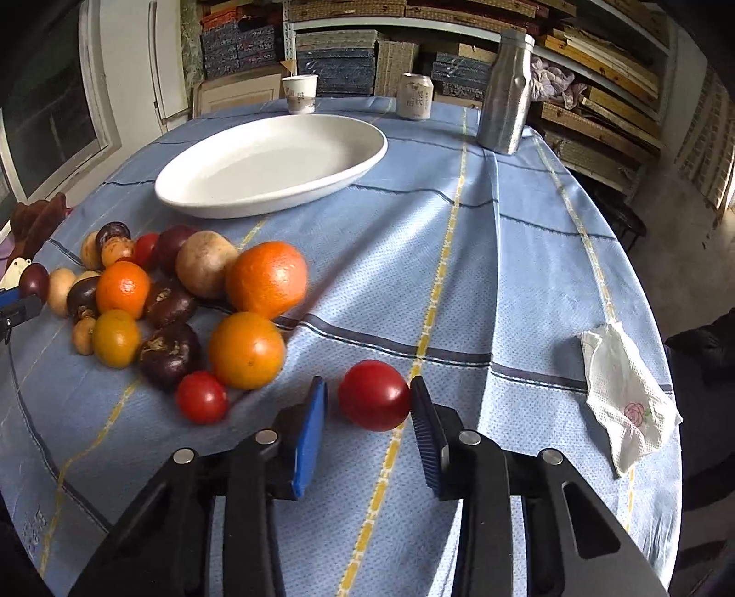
- With the camera turned upside down around its lens axis, which side of the dented metal bottle at x=505, y=92 would the red tomato at x=375, y=395 be on, right or left?
- Right.
- Which way would a fan aimed from the red tomato at x=375, y=395 at the dented metal bottle at x=505, y=92 push the air, right or left as seen by the camera?
- Right.
- A helper must lay a rope straight from the camera to one object. Which requires the shortest rope, the red tomato at x=375, y=395 or the dented metal bottle at x=505, y=92?
- The red tomato.
- Using a heat-style depth colormap where near is light and far is dark, would the dented metal bottle at x=505, y=92 or the red tomato at x=375, y=395 be the darker patch? Answer the dented metal bottle at x=505, y=92 or the red tomato at x=375, y=395.
- The dented metal bottle.
